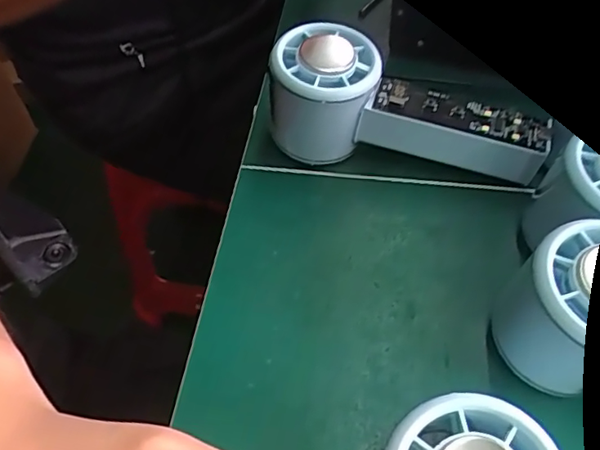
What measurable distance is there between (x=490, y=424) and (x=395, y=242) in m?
0.126

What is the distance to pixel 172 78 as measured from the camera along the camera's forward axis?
0.559 meters

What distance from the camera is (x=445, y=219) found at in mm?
305

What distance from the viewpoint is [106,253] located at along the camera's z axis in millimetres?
908

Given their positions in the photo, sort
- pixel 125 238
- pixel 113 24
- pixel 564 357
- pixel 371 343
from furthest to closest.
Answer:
pixel 125 238 → pixel 113 24 → pixel 371 343 → pixel 564 357

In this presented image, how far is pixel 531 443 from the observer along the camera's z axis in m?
0.179

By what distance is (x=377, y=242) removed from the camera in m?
0.295

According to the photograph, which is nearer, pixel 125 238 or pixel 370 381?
pixel 370 381

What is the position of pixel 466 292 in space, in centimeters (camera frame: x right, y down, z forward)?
(8.4, 3.4, 28.0)

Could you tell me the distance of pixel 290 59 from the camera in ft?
0.970

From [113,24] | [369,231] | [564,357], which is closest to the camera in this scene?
[564,357]

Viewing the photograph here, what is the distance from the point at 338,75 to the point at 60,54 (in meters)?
0.357

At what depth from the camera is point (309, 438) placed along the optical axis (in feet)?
0.795

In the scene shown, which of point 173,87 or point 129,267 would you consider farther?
point 129,267

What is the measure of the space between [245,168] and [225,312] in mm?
94

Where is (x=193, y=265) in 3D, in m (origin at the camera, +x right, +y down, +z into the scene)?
(-0.177, 0.067, 0.921)

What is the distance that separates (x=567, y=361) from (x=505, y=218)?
0.288 ft

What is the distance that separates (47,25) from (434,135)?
39.5cm

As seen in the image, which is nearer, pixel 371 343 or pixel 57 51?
pixel 371 343

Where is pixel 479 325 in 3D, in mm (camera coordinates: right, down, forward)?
(87, 49, 270)

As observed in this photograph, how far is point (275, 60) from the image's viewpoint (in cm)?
28.6

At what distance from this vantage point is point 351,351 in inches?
10.40
